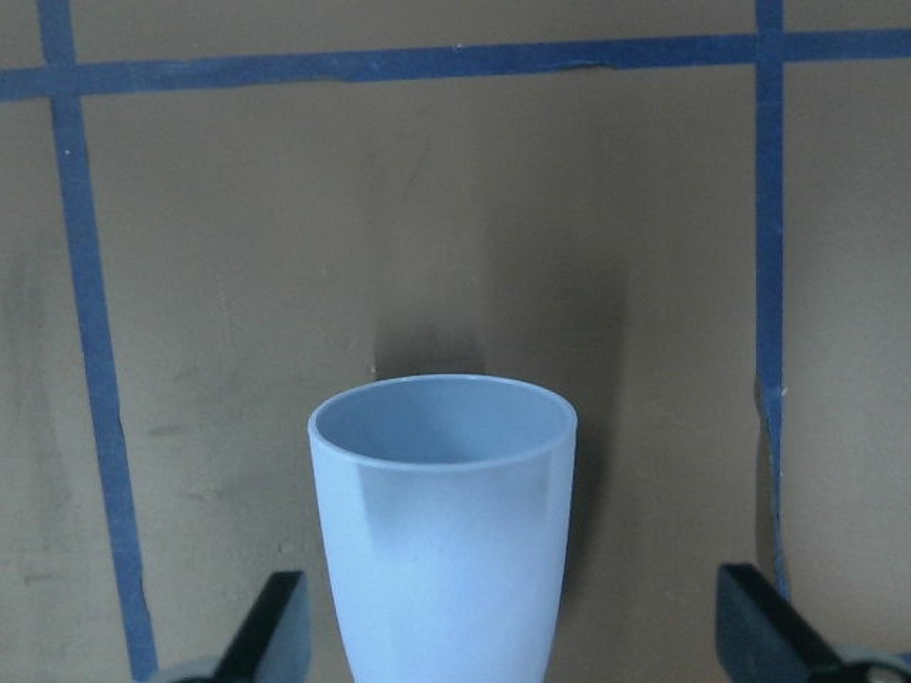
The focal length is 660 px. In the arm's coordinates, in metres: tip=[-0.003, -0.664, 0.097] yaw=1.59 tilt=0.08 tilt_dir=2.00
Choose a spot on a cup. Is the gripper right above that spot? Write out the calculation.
Cup: at (444, 470)
Going straight down, the gripper lands at: (499, 556)
Gap right in the image ≈ -0.013 m
Gap up in the image ≈ 0.026 m
Image right, in the arm's axes = (cos(yaw), sin(yaw)) = (cos(1.59), sin(1.59)) = (-0.019, 1.000)
Image up, in the arm's axes = (-sin(yaw), cos(yaw)) = (-1.000, -0.019)
Move = gap right × image right + gap up × image up = -0.013 × (-0.019, 1.000) + 0.026 × (-1.000, -0.019) = (-0.026, -0.013) m
Target = tip + move = (-0.003, -0.664) + (-0.026, -0.013) = (-0.029, -0.677) m
Distance to move = √((-0.026)² + (-0.013)²) = 0.029 m
Lined up (within 0.02 m)? 0.029 ≥ 0.02, so no
